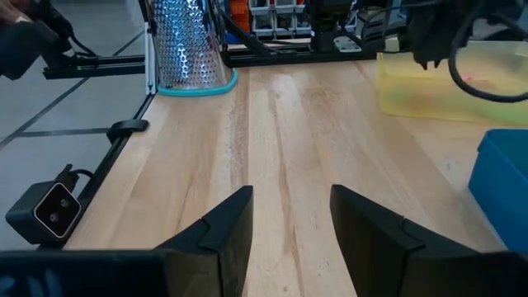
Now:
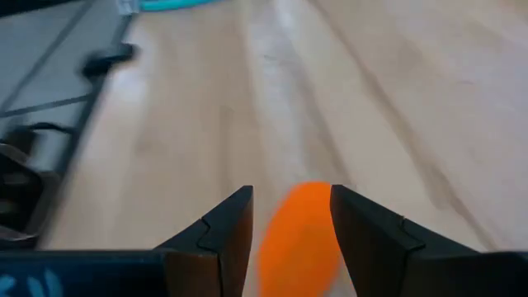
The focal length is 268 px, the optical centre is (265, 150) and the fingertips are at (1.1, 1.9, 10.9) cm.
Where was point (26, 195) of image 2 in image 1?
[65, 213]
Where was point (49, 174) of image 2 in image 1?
[79, 203]
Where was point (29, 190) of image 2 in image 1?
[67, 210]
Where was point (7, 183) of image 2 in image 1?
[60, 204]
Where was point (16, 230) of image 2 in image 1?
[55, 233]
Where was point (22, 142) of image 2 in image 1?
[70, 181]
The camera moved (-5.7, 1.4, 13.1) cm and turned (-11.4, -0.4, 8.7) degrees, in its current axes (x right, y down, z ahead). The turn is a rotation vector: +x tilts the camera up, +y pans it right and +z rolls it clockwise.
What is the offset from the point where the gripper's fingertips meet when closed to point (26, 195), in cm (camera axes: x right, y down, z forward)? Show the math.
In image 1: (65, 213)
Lens distortion: small
Corrected for the turn = (65, 213) rotated by (11.4, 0.4, -8.7) degrees = (82, 186)
Disparity in x = 82 − 26 = 56 px
Pixels from centre = 82 − 265 = -183 px
Depth = (focal length × move right − pixels from centre × move ahead) / disparity = (268 × (-5.7) − (-183) × 13.1) / 56 = (-1527.6 − (-2397.3)) / 56 = 869.7 / 56 = 15.5 cm
Right of the camera ≈ -14.0 cm
Down from the camera ≈ 2.6 cm
From the fingertips = (right, down, depth) − fingertips = (-14.0, 2.6, 15.5) − (1.1, 1.9, 10.9) = (-15.1, 0.7, 4.6) cm
Between the fingers? no
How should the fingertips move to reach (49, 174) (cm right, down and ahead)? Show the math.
In image 1: (79, 203)
Lens distortion: small
Corrected for the turn = (79, 203) rotated by (11.4, 0.4, -8.7) degrees = (93, 175)
Disparity in x = 93 − 49 = 44 px
Pixels from centre = 93 − 265 = -172 px
Depth = (focal length × move right − pixels from centre × move ahead) / disparity = (268 × (-5.7) − (-172) × 13.1) / 44 = (-1527.6 − (-2253.2)) / 44 = 725.6 / 44 = 16.5 cm
Right of the camera ≈ -13.5 cm
Down from the camera ≈ 1.5 cm
From the fingertips = (right, down, depth) − fingertips = (-13.5, 1.5, 16.5) − (1.1, 1.9, 10.9) = (-14.6, -0.4, 5.6) cm
Between the fingers? no
